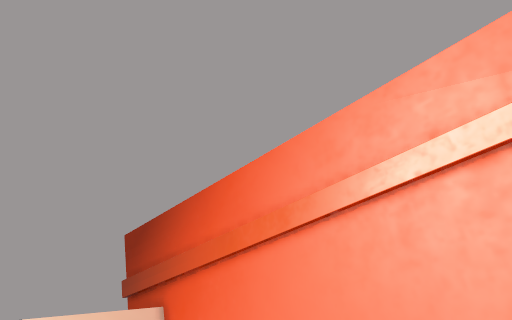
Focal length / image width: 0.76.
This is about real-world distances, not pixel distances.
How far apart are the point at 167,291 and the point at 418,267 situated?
803 mm

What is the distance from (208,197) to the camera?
47.06 inches

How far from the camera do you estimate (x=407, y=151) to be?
78.0 cm

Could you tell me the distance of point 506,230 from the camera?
0.659 m

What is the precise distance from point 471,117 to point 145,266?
1.097 metres

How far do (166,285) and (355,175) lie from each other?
2.438ft

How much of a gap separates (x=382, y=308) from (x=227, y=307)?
17.49 inches

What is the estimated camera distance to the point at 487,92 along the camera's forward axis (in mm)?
720

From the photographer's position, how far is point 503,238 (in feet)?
2.164

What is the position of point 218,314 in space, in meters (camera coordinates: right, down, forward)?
(-0.103, 0.425, 1.072)

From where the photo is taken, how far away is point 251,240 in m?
1.016

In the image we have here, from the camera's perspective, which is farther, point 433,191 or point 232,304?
point 232,304

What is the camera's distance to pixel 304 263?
91.7cm

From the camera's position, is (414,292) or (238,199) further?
(238,199)

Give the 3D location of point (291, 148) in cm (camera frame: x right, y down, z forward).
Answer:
(9.2, -3.0, 101.1)

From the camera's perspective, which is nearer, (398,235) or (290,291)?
(398,235)

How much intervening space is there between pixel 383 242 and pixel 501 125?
0.307 metres

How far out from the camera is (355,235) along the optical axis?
0.843m

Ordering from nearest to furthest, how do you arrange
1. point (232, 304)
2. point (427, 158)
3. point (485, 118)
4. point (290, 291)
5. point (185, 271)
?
point (485, 118) → point (427, 158) → point (290, 291) → point (232, 304) → point (185, 271)

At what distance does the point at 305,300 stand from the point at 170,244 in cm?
55.1

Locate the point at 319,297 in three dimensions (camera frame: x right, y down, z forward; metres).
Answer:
(0.142, 0.308, 0.873)

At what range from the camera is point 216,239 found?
1.106 metres

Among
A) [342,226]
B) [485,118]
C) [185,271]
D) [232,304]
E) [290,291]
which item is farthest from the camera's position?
[185,271]
